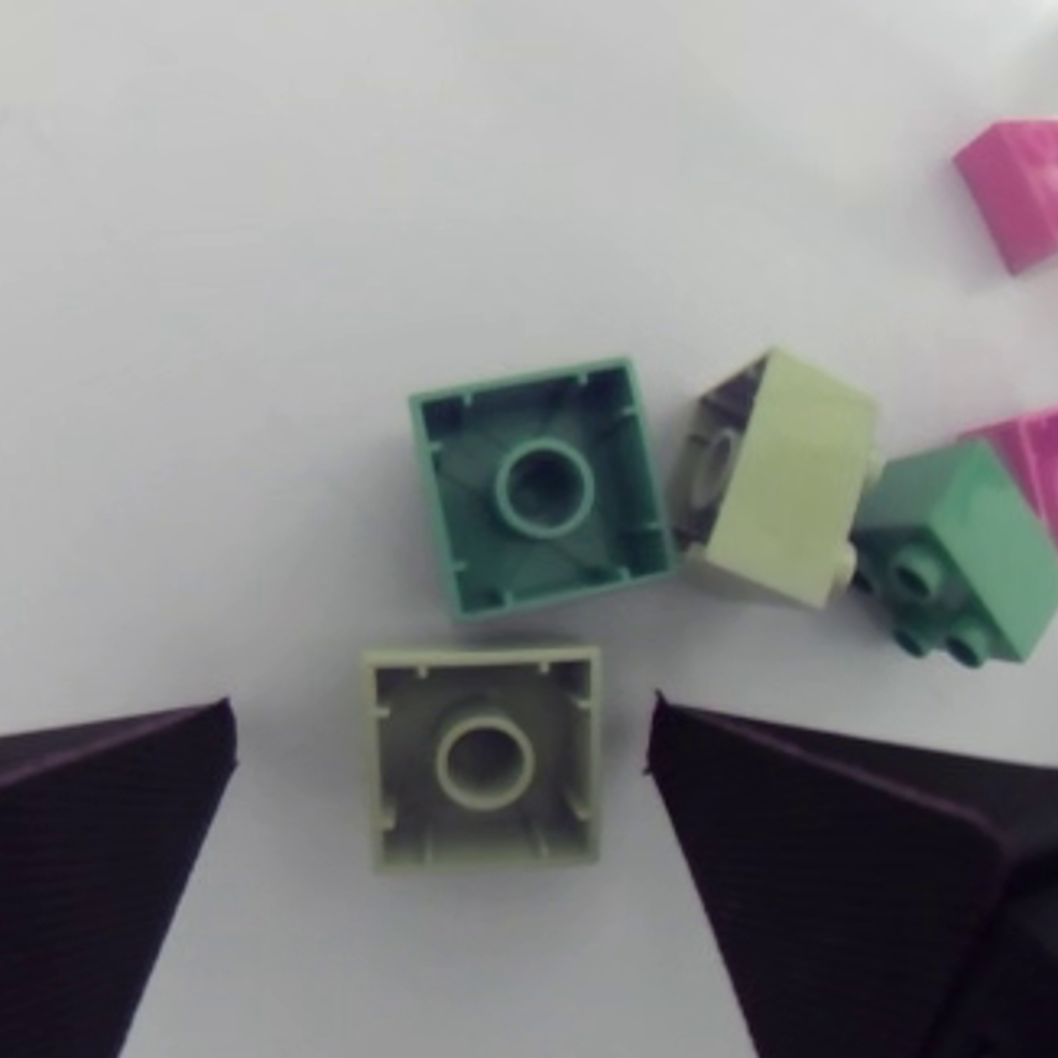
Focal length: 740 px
**Question:** Teleop here, how wide is the green brick near x=546, y=488 so I can set the jaws?
**Answer:** 3.0 centimetres

**Question:** Please compute the straight-line distance between the green brick near x=546, y=488 and the pale olive brick near x=485, y=754.
**Answer:** 3.9 centimetres

**Question:** Camera distance of the green brick near x=546, y=488?
**Answer:** 10.2 centimetres

**Question:** Quick one: depth of the pale olive brick near x=485, y=754?
**Answer:** 10.1 centimetres

